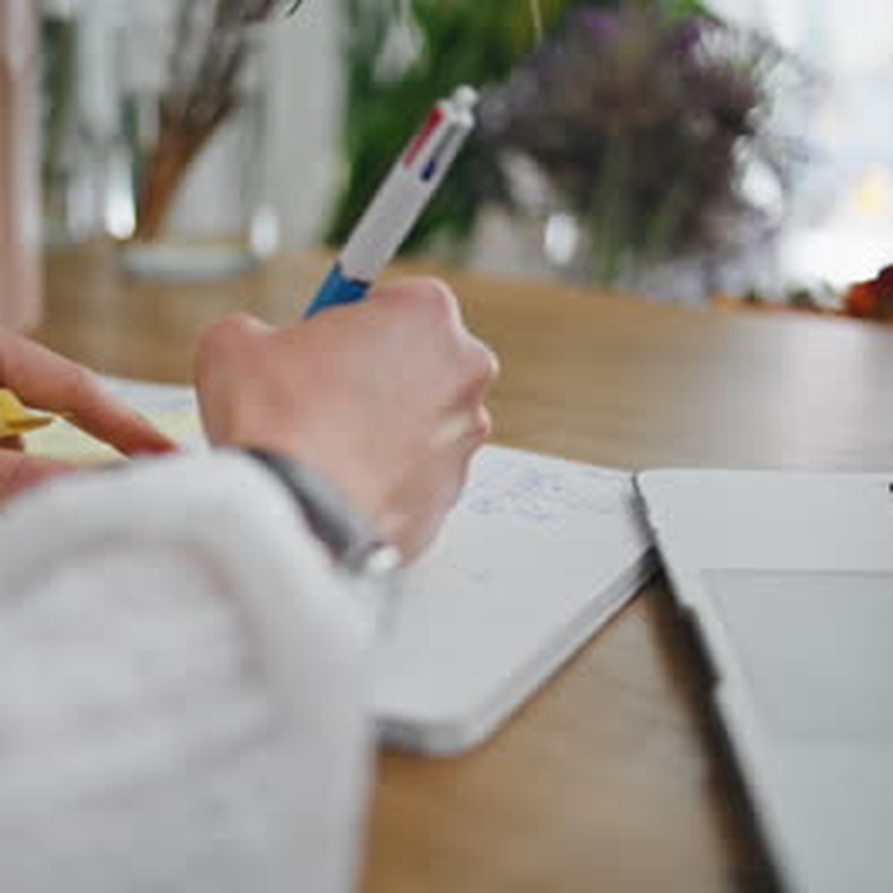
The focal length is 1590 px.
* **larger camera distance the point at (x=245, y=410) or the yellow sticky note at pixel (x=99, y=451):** yellow sticky note at pixel (x=99, y=451)
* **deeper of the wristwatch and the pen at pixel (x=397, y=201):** pen
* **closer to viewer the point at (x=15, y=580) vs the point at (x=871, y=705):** point at (x=15, y=580)
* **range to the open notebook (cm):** 47.4
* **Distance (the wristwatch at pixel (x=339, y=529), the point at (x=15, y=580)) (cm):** 9.9
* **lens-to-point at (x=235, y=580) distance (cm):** 34.9
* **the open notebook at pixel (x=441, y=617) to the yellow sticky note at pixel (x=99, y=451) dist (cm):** 17.7
